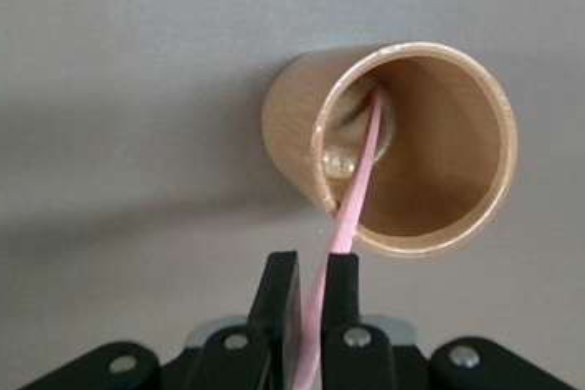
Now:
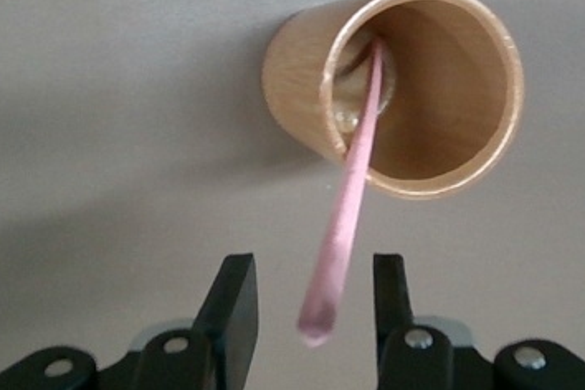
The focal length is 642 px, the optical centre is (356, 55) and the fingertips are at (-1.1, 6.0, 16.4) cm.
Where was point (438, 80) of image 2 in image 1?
[435, 133]
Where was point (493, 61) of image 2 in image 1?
[488, 121]
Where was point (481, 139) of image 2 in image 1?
[472, 199]
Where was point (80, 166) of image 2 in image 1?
[78, 193]
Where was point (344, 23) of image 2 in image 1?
[339, 76]
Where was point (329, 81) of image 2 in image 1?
[321, 134]
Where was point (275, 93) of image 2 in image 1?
[272, 136]
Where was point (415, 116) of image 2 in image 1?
[410, 168]
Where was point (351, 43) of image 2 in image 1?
[349, 93]
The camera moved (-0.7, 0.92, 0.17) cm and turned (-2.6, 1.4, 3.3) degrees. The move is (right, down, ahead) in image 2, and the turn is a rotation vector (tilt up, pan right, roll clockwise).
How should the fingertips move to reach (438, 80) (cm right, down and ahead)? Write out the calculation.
Match in image 1: (435, 133)
Lens distortion: small
Without the rotation = (435, 133) rotated by (2.6, -1.4, -3.3) degrees = (422, 99)
Shift in y = 99 - 80 = 19 px
Pixels from centre = 99 - 55 = 44 px
Depth = (focal length * move down - pixels from centre * move ahead) / shift = (642 * 0.92 - 44 * 0.17) / 19 = (590.64 - 7.48) / 19 = 583.16 / 19 = 30.7 cm
Right of the camera = (x - centre x) * depth / focal length = (438 - 356) * 30.7 / 642 = 3.9 cm
Down from the camera = (y - centre y) * depth / focal length = (80 - 55) * 30.7 / 642 = 1.2 cm
From the fingertips = (right, down, depth) - fingertips = (3.9, 1.2, 30.7) - (-1.1, 6.0, 16.4) = (5.0, -4.8, 14.3) cm
Between the fingers? no
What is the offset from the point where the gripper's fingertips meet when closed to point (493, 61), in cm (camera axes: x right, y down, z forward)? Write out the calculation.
Match in image 1: (488, 121)
Lens distortion: small
Without the rotation = (488, 121) rotated by (2.6, -1.4, -3.3) degrees = (474, 84)
Shift in y = 84 - 61 = 23 px
Pixels from centre = 84 - 55 = 29 px
Depth = (focal length * move down - pixels from centre * move ahead) / shift = (642 * 0.92 - 29 * 0.17) / 23 = (590.64 - 4.93) / 23 = 585.71 / 23 = 25.5 cm
Right of the camera = (x - centre x) * depth / focal length = (493 - 356) * 25.5 / 642 = 5.4 cm
Down from the camera = (y - centre y) * depth / focal length = (61 - 55) * 25.5 / 642 = 0.2 cm
From the fingertips = (right, down, depth) - fingertips = (5.4, 0.2, 25.5) - (-1.1, 6.0, 16.4) = (6.5, -5.8, 9.1) cm
Between the fingers? no
